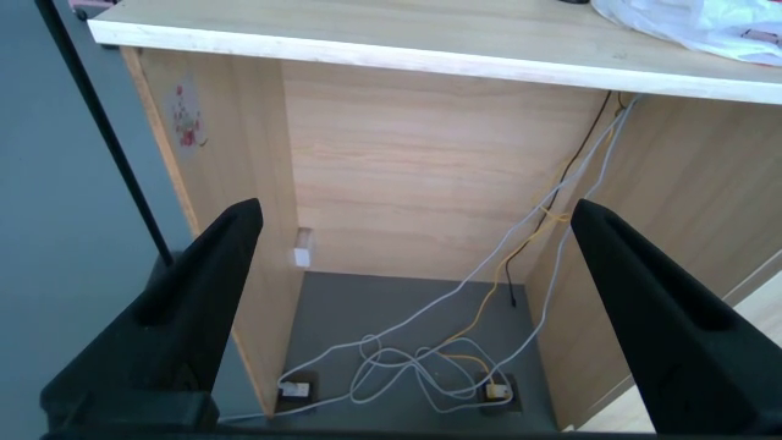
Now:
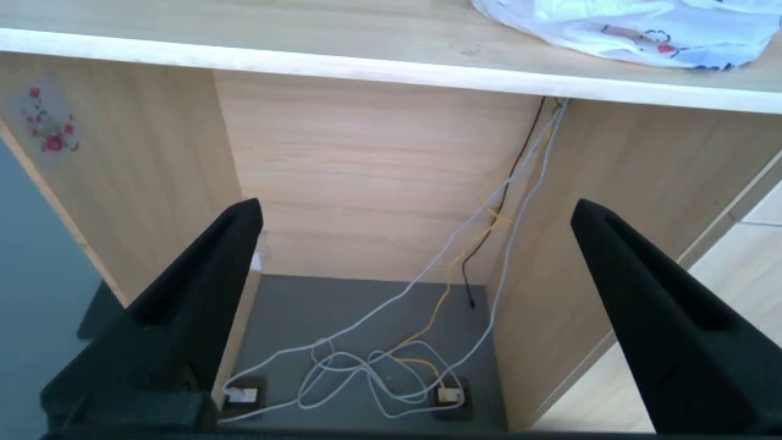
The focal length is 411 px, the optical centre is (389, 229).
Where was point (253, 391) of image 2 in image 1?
[305, 386]
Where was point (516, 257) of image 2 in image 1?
[566, 256]
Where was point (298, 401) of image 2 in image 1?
[351, 396]
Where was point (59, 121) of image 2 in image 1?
[192, 118]
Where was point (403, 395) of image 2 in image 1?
[453, 391]
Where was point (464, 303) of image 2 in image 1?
[506, 302]
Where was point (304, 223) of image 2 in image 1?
[355, 220]
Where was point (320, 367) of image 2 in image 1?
[370, 362]
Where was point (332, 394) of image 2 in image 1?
[383, 389]
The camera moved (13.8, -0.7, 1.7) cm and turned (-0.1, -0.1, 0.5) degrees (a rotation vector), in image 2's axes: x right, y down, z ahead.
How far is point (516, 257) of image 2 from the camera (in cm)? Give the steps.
In image 1: (566, 256)
Lens distortion: small
Corrected for the turn = (566, 256) rotated by (0.1, 0.1, -0.5) degrees = (567, 254)
Shift in x = 567 - 516 = 51 px
Pixels from centre = 567 - 389 = 178 px
Depth = (focal length * move right - pixels from centre * move ahead) / shift = (411 * 13.8 - 178 * 1.7) / 51 = (5671.8 - 302.6) / 51 = 5369.2 / 51 = 105.3 cm
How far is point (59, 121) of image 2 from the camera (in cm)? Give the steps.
In image 1: (192, 118)
Lens distortion: small
Corrected for the turn = (192, 118) rotated by (0.1, 0.1, -0.5) degrees = (192, 119)
Shift in x = 192 - 59 = 133 px
Pixels from centre = 192 - 389 = -197 px
Depth = (focal length * move right - pixels from centre * move ahead) / shift = (411 * 13.8 - (-197) * 1.7) / 133 = (5671.8 - (-334.9)) / 133 = 6006.7 / 133 = 45.2 cm
